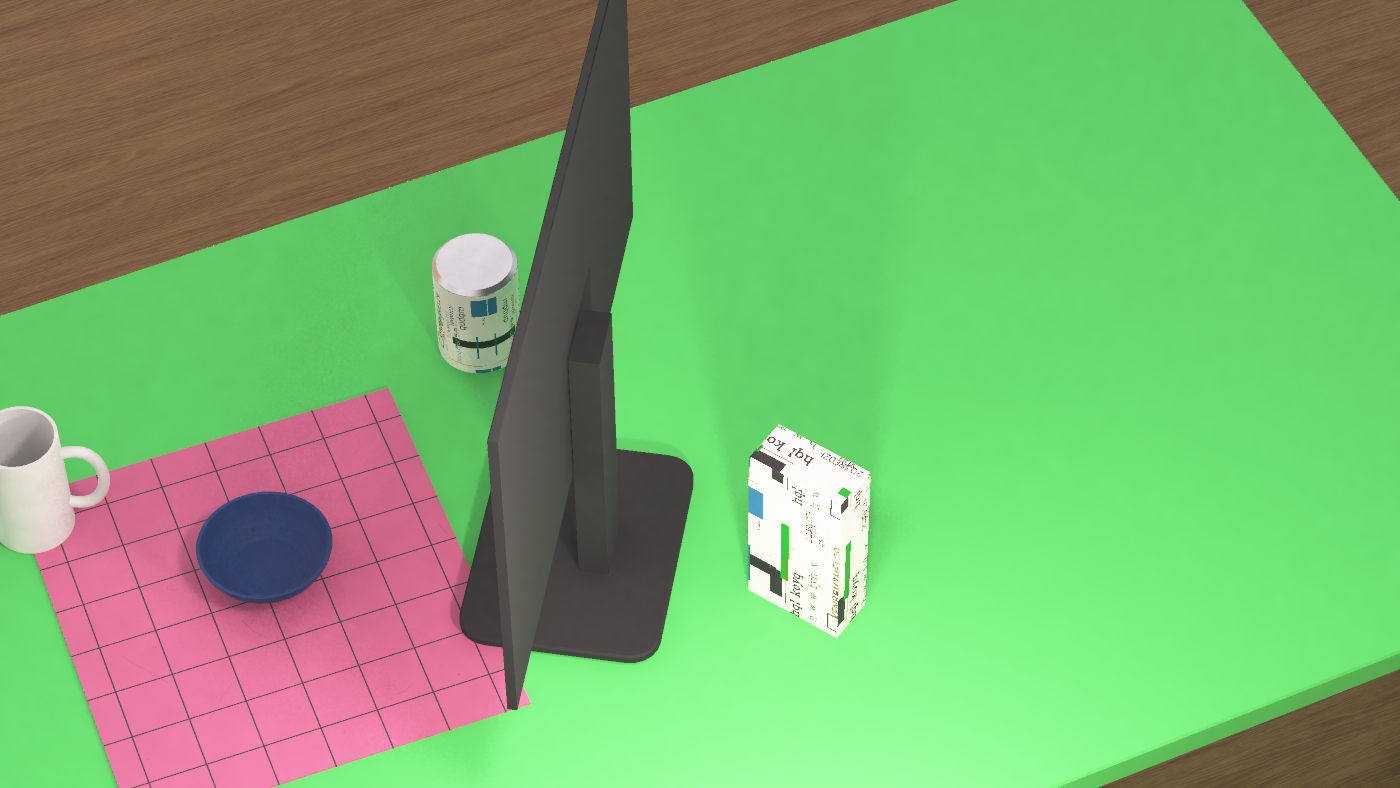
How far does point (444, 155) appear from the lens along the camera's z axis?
15.836 ft

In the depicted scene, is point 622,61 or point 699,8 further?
point 699,8

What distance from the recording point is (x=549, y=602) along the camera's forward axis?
3284mm

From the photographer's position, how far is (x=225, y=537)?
332.6 cm

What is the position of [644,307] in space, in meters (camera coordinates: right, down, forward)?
(-0.050, -0.077, 3.512)

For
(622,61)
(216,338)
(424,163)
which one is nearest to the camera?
(622,61)

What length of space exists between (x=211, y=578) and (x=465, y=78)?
173.3 centimetres

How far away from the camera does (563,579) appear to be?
3300 mm

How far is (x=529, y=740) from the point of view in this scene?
126.31 inches

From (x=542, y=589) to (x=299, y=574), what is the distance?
0.289m

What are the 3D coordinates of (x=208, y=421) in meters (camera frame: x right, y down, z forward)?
(-0.428, 0.024, 3.430)

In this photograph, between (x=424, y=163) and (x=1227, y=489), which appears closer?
(x=1227, y=489)

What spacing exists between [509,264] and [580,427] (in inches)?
11.19

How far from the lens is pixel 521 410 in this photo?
2900 millimetres

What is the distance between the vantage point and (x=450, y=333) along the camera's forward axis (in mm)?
3429

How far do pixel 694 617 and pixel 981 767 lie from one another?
0.278 meters

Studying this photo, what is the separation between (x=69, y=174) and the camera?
4.811 metres
